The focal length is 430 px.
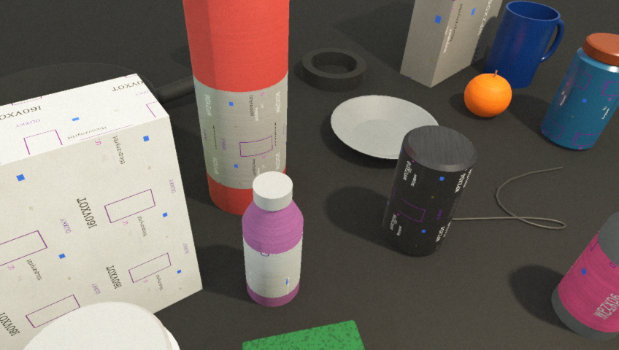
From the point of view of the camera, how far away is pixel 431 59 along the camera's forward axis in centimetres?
67.8

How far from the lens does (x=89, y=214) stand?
0.283m

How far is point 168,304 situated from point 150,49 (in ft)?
1.694

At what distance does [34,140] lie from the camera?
24.8 centimetres

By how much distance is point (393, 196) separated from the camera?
421 mm

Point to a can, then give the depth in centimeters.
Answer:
(427, 188), 38.1 centimeters

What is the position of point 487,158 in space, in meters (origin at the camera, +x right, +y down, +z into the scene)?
(0.235, -0.022, 0.573)

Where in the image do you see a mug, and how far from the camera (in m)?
(523,41), 0.666 m

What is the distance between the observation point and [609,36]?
1.782ft

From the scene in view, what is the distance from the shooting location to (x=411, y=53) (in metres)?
0.700

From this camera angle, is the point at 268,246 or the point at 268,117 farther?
the point at 268,117

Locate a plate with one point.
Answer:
(378, 124)

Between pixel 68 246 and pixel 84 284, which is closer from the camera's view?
pixel 68 246

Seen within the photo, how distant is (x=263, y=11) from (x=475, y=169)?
1.160 feet

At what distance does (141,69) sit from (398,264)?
51.7cm

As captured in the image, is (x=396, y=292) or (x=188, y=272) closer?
(x=188, y=272)

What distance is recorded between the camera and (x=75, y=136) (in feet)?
0.828

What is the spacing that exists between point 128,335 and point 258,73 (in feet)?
0.738

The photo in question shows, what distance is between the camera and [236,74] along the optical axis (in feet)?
1.185

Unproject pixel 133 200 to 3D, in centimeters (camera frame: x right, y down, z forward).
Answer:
(-12.0, 1.7, 29.7)
